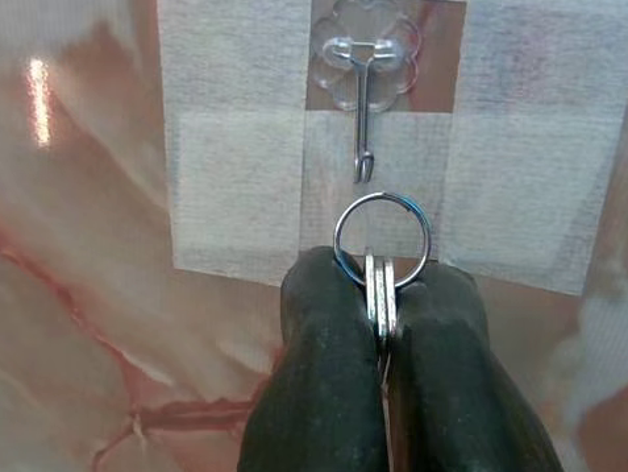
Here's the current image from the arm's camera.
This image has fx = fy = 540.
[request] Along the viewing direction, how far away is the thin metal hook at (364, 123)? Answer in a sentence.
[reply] In camera coordinates, the thin metal hook at (364, 123) has a depth of 10.7cm.
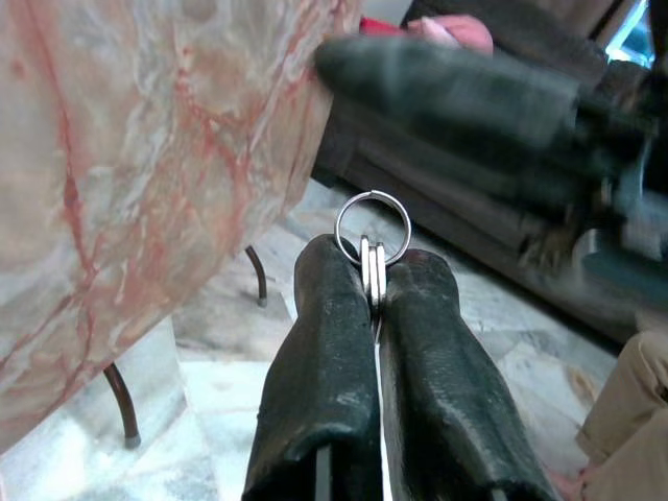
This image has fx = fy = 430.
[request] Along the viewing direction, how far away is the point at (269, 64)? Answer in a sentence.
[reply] In camera coordinates, the point at (269, 64) has a depth of 64.7cm.
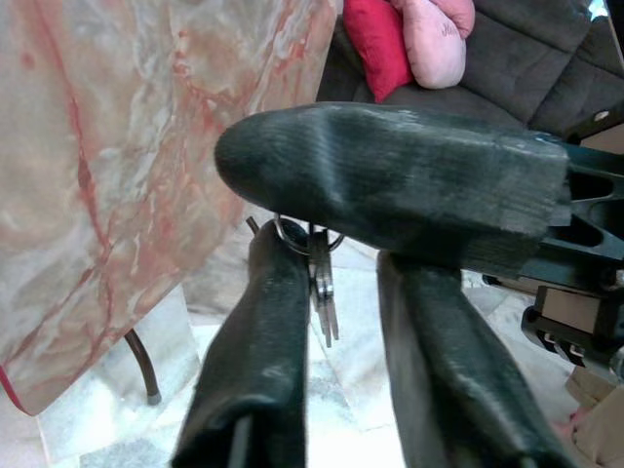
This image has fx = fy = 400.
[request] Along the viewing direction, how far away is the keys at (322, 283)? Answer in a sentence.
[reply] In camera coordinates, the keys at (322, 283) has a depth of 8.8cm.
